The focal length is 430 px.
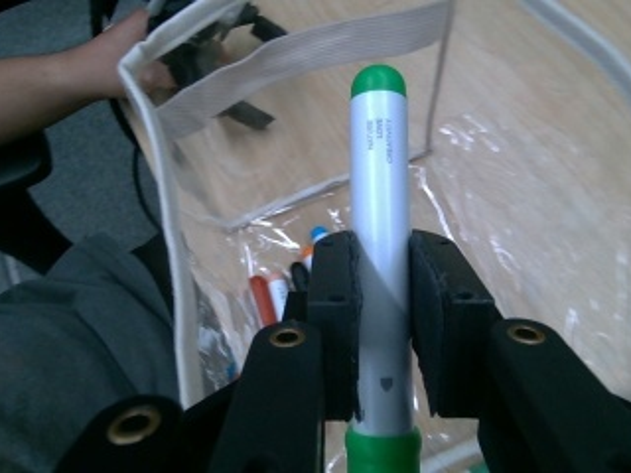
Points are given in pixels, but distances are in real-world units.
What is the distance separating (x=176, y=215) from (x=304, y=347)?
11.7 centimetres

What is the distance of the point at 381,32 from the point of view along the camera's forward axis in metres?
0.25

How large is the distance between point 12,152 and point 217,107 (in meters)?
0.32

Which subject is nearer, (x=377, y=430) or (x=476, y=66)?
(x=377, y=430)

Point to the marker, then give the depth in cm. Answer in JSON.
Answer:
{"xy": [379, 178], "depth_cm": 11.5}

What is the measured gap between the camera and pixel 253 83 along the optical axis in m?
0.27

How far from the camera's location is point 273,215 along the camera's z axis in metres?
0.39

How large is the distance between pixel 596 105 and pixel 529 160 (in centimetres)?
9.0

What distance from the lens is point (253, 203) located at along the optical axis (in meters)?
0.40

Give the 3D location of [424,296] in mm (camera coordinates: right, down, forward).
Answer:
(23, 13, 90)

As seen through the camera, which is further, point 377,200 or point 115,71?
point 115,71

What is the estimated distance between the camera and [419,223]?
37.0 cm

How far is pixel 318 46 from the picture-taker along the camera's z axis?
10.49 inches

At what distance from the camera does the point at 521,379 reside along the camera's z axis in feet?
0.20

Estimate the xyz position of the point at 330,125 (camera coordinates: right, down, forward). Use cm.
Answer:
(1.5, -10.9, 41.9)

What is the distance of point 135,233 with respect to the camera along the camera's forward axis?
1129 millimetres

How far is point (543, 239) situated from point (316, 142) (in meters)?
0.22

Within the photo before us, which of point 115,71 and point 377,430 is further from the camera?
point 115,71
